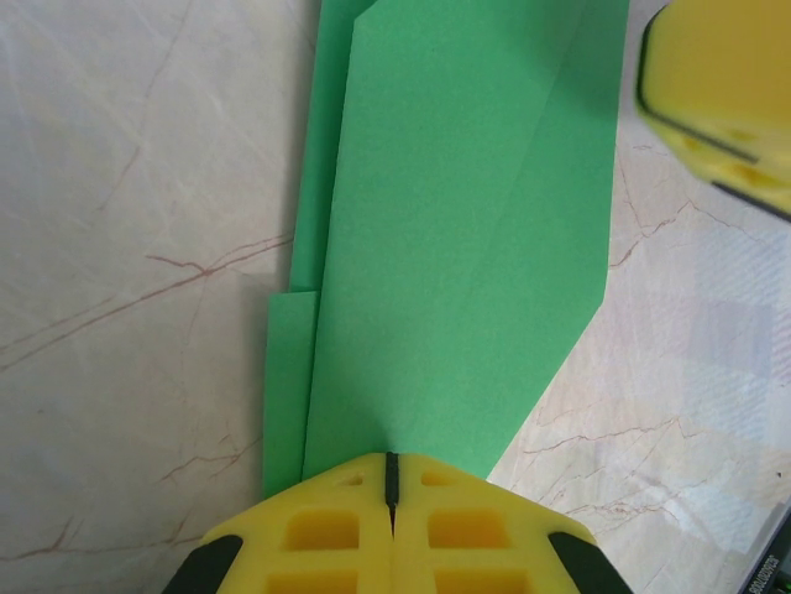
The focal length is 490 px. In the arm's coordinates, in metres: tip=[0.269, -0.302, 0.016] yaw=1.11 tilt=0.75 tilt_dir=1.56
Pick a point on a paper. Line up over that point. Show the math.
Paper: pixel (457, 248)
Spot straight below the gripper: (382, 476)
Error right in the picture ≈ 0.018 m
Error up in the picture ≈ 0.045 m
Picture right, in the arm's axes = (cos(yaw), sin(yaw)) = (cos(1.11), sin(1.11)) = (0.445, 0.896)
Picture up, in the arm's axes = (-sin(yaw), cos(yaw)) = (-0.896, 0.445)
Move = error right × picture right + error up × picture up = 0.018 × (0.445, 0.896) + 0.045 × (-0.896, 0.445) = (-0.032, 0.036) m
Goal = tip + move = (0.269, -0.302) + (-0.032, 0.036) = (0.237, -0.266) m
Distance to move = √((-0.032)² + 0.036²) = 0.048 m
Lined up before the move (within 0.02 m)? 0.048 ≥ 0.02, so no
